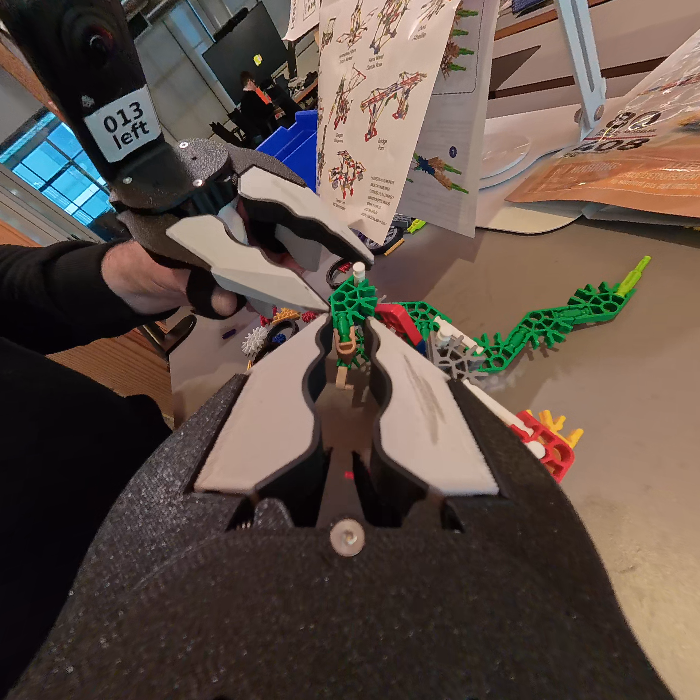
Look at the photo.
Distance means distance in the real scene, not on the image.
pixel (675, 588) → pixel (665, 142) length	270 millimeters
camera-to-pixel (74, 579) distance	188 millimeters
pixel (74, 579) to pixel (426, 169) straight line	375 millimeters
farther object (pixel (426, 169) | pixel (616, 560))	Pixel (426, 169)
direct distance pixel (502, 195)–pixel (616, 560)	275 millimeters
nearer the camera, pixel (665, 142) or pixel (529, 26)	Pixel (665, 142)
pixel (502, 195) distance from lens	270 millimeters
